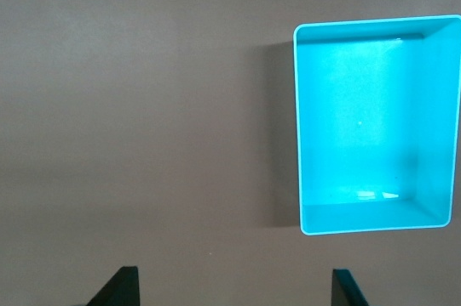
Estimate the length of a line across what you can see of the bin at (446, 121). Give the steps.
Actual size ≈ 25.3 cm
Opposite edges: (297, 128), (458, 122)
Apparent size = √((458 - 297)² + (128 - 122)²) = 161 px
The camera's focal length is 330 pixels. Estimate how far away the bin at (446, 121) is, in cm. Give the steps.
Distance = focal length × actual size / apparent size = 330 × 25.3 / 161 = 51.9 cm
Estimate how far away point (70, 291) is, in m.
0.664
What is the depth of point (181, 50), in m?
0.560
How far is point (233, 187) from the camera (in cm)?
61.6
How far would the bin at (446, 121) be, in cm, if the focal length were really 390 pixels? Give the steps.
Distance = focal length × actual size / apparent size = 390 × 25.3 / 161 = 61.3 cm
